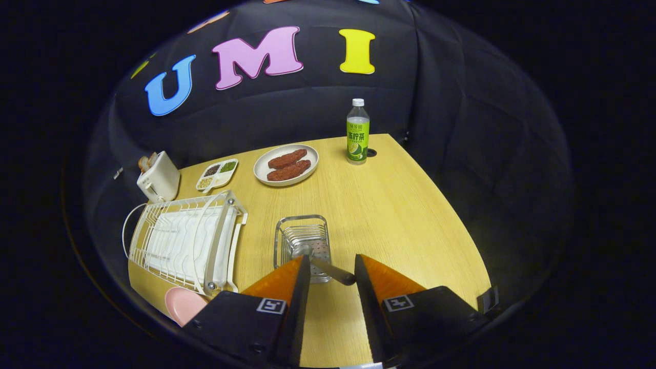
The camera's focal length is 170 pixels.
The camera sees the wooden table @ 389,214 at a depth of 34 centimetres.
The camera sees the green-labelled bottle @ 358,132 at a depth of 41 centimetres.
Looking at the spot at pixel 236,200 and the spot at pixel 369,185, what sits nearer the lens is the spot at pixel 236,200.
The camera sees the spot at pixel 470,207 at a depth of 59 centimetres.
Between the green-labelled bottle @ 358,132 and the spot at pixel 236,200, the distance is 35 centimetres.
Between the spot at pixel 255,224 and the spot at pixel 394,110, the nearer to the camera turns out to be the spot at pixel 255,224.
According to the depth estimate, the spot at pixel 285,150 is 55 centimetres from the camera.
